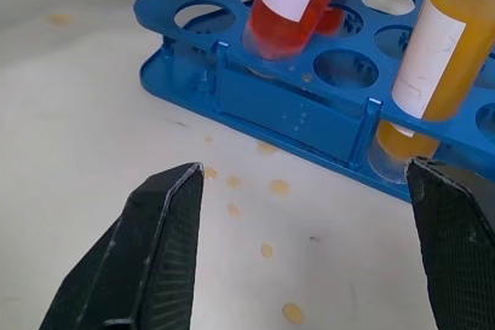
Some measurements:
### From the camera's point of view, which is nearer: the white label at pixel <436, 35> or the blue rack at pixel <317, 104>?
The white label

